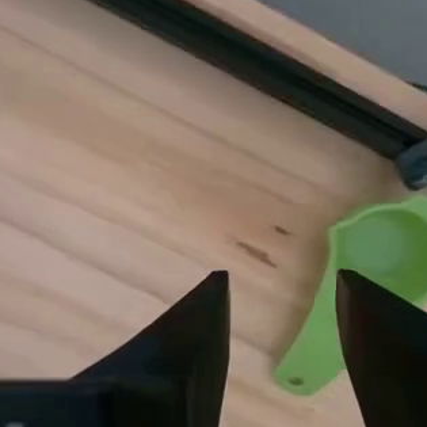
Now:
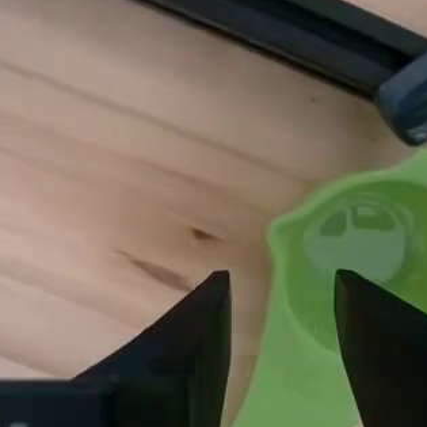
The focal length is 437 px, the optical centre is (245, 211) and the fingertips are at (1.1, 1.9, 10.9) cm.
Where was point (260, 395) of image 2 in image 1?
[309, 333]
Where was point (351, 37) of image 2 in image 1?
[382, 124]
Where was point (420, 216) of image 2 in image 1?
[413, 232]
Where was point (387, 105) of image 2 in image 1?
[401, 167]
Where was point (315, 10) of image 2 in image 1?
[362, 108]
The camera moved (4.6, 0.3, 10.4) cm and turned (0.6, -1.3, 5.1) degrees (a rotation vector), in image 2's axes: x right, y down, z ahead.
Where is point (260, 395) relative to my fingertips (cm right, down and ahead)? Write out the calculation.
In image 1: (309, 333)
Lens distortion: small
Without the rotation = (309, 333) rotated by (-0.6, 1.3, -5.1) degrees = (330, 332)
Disparity in x = 330 - 260 = 70 px
Pixels from centre = 330 - 245 = 85 px
Depth = (focal length · move right - pixels from centre · move ahead) / disparity = (437 · 4.6 - 85 · 10.4) / 70 = (2010.2 - 884) / 70 = 1126.2 / 70 = 16.1 cm
Right of the camera = (x - centre x) · depth / focal length = (260 - 245) · 16.1 / 437 = 0.6 cm
Down from the camera = (y - centre y) · depth / focal length = (395 - 211) · 16.1 / 437 = 6.8 cm
From the fingertips = (right, down, depth) - fingertips = (0.6, 6.8, 16.1) - (1.1, 1.9, 10.9) = (-0.5, 4.9, 5.2) cm
Is that point where the fingertips would close? no
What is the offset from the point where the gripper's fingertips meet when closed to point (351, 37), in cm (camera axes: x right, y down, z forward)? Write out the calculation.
In image 1: (382, 124)
Lens distortion: small
Without the rotation = (382, 124) rotated by (-0.6, 1.3, -5.1) degrees = (384, 116)
Disparity in y = 116 - 37 = 79 px
Pixels from centre = 116 - 211 = -95 px
Depth = (focal length · move down - pixels from centre · move ahead) / disparity = (437 · 0.3 - (-95) · 10.4) / 79 = (131.1 - (-988)) / 79 = 1119.1 / 79 = 14.2 cm
Right of the camera = (x - centre x) · depth / focal length = (351 - 245) · 14.2 / 437 = 3.4 cm
Down from the camera = (y - centre y) · depth / focal length = (37 - 211) · 14.2 / 437 = -5.7 cm
From the fingertips = (right, down, depth) - fingertips = (3.4, -5.7, 14.2) - (1.1, 1.9, 10.9) = (2.3, -7.6, 3.3) cm
Is that point where the fingertips would close? no
